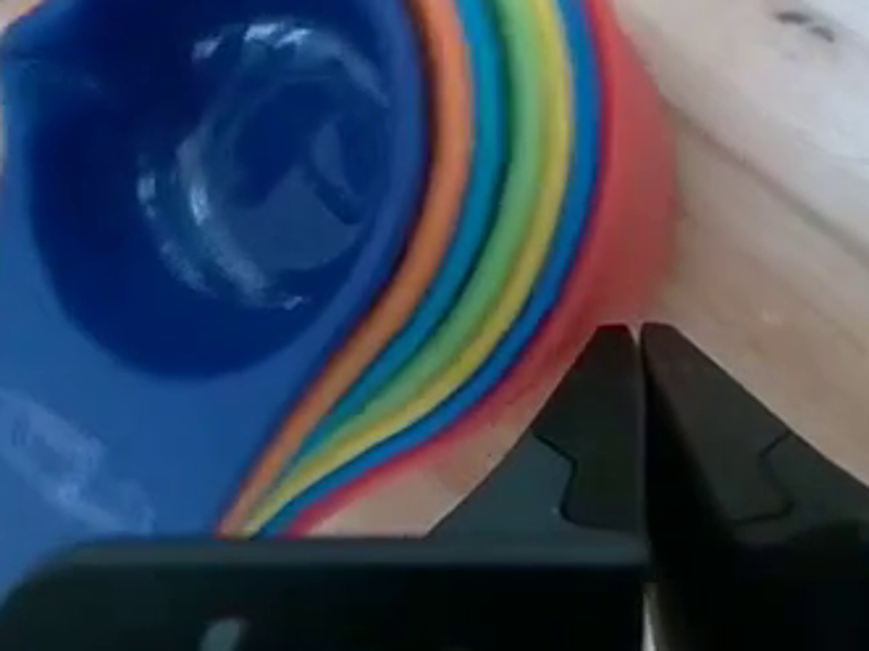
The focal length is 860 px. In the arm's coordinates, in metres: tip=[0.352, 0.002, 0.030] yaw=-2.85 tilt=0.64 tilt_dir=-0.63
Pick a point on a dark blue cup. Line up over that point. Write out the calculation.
Dark blue cup: pixel (206, 174)
Spot straight below the gripper: (698, 362)
Offset right in the picture ≈ -0.045 m
Offset up in the picture ≈ 0.023 m
Picture right, in the arm's axes = (cos(yaw), sin(yaw)) = (cos(-2.85), sin(-2.85)) = (-0.958, -0.287)
Picture up, in the arm's axes = (-sin(yaw), cos(yaw)) = (0.287, -0.958)
Move = offset right × picture right + offset up × picture up = -0.045 × (-0.958, -0.287) + 0.023 × (0.287, -0.958) = (0.050, -0.009) m
Goal = tip + move = (0.352, 0.002) + (0.050, -0.009) = (0.402, -0.007) m
Length of the move = √(0.050² + (-0.009)²) = 0.051 m
Lined up before the move (within 0.02 m)? 0.051 ≥ 0.02, so no
